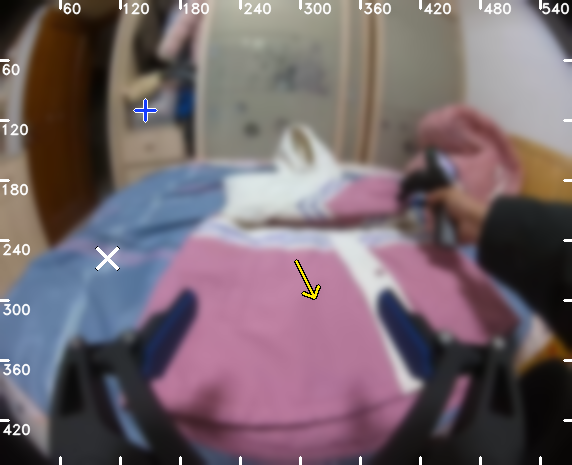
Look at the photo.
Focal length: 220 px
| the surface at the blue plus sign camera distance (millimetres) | 984 |
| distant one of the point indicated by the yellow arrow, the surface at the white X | surface at the white X |
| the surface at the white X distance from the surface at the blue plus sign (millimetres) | 1164 |
